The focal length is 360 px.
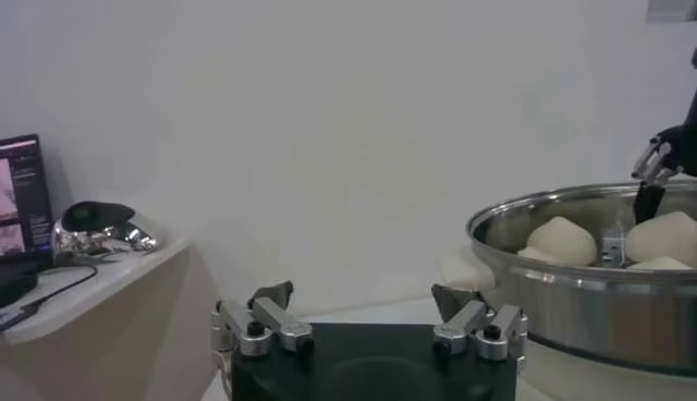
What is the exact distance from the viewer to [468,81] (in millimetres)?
642

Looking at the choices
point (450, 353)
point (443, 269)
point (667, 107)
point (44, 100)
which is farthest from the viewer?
point (44, 100)

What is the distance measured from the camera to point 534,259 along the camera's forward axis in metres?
0.27

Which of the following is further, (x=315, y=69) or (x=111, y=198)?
(x=111, y=198)

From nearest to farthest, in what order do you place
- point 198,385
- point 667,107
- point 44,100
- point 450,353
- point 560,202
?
1. point 450,353
2. point 560,202
3. point 667,107
4. point 44,100
5. point 198,385

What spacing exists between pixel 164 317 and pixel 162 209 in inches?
8.98

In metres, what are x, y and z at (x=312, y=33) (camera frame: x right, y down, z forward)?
(-0.068, -0.301, 0.639)

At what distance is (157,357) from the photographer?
0.76 metres

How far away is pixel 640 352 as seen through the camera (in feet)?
0.77

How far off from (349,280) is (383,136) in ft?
0.94

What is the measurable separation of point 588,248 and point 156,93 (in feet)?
2.41

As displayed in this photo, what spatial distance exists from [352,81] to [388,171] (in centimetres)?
17.7

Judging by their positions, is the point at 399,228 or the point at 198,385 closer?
the point at 399,228

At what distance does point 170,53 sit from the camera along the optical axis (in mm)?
654

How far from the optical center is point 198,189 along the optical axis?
2.269 ft

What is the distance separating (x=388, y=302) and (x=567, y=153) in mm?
439

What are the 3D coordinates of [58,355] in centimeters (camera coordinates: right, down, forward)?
(-62.7, 33.0, 76.1)

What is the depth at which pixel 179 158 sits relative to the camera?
0.68 m

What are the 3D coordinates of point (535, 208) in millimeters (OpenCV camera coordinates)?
(236, 9, 455)

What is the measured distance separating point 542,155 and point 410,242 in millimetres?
293

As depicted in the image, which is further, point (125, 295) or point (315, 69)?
point (125, 295)

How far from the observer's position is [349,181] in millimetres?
679

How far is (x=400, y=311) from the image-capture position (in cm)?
67.3
